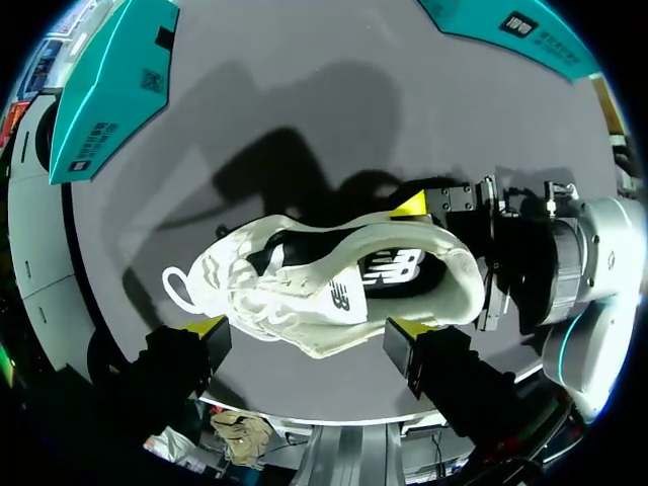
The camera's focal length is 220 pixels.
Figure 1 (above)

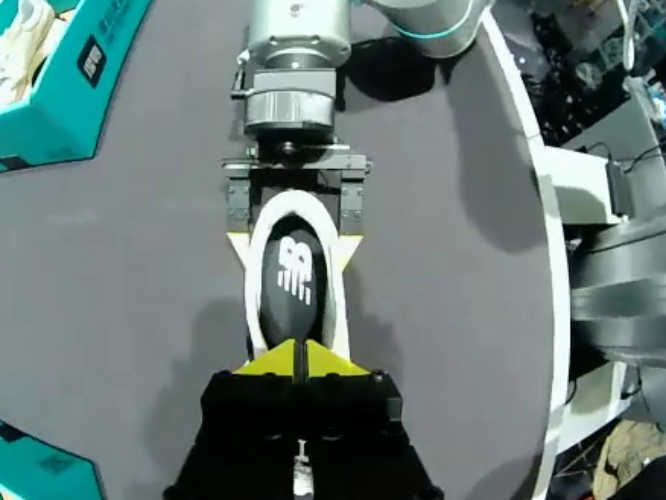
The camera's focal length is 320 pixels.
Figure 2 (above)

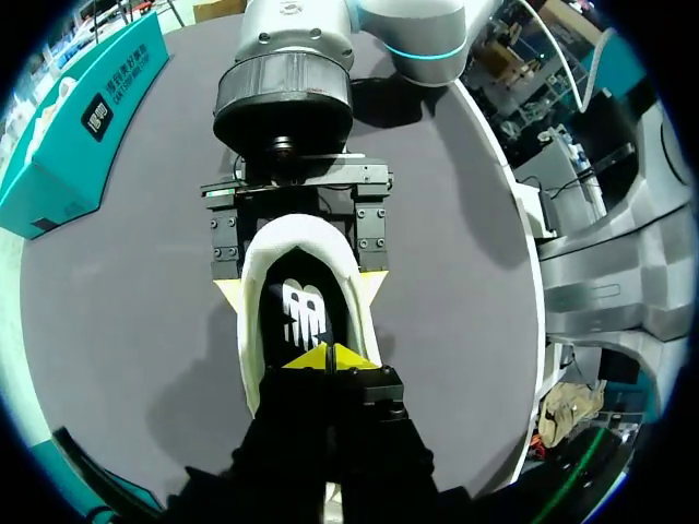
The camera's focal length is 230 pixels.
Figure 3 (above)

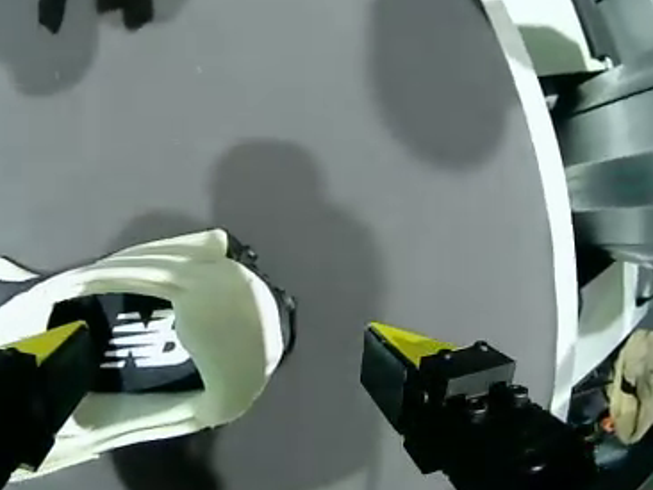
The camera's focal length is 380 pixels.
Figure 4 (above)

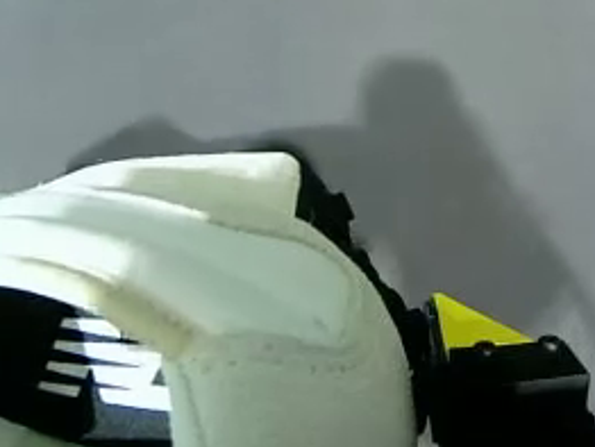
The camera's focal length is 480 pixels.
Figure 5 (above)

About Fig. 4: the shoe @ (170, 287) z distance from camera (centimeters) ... 12.7
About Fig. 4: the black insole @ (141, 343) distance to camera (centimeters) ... 17.4
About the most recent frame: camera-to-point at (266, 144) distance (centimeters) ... 35.6
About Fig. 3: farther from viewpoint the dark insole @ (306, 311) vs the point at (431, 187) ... point at (431, 187)
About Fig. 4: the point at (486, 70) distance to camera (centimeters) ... 27.1
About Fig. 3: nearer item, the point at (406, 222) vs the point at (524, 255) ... point at (406, 222)
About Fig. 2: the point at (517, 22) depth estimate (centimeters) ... 151.7
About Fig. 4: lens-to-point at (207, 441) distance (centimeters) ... 22.7
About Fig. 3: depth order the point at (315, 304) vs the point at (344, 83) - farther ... point at (315, 304)
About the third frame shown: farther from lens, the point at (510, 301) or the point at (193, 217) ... point at (510, 301)
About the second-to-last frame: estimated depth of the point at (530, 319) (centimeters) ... 29.6
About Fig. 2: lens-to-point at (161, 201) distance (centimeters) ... 32.3
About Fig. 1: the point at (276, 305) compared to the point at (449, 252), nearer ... point at (449, 252)
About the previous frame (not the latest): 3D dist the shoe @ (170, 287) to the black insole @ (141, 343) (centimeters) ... 7.0
